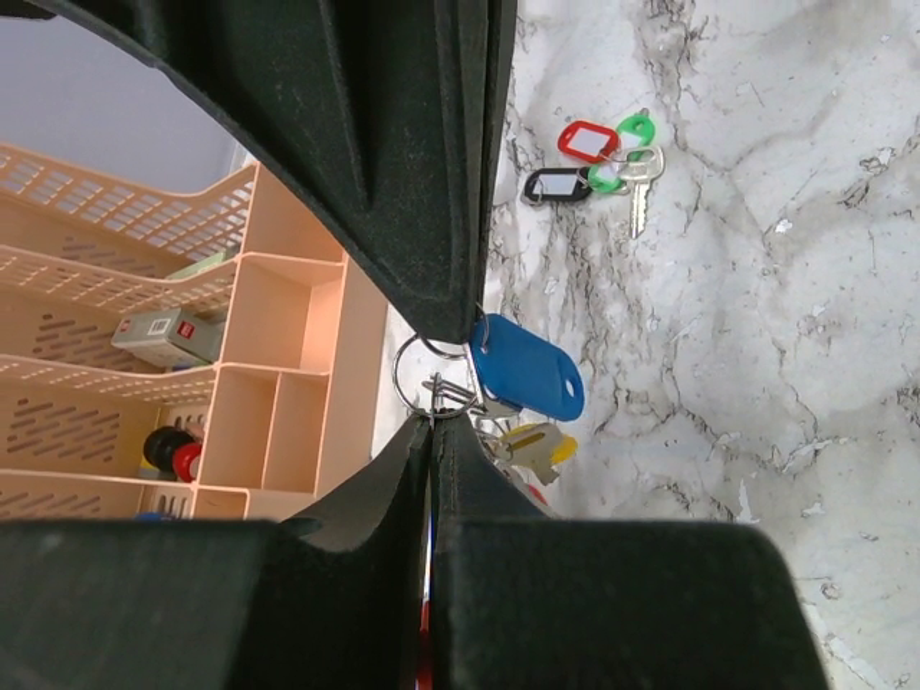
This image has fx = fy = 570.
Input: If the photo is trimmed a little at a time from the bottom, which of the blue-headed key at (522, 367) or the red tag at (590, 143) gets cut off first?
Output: the blue-headed key
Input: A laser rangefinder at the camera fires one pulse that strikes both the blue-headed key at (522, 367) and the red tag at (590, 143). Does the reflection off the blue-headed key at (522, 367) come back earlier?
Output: yes
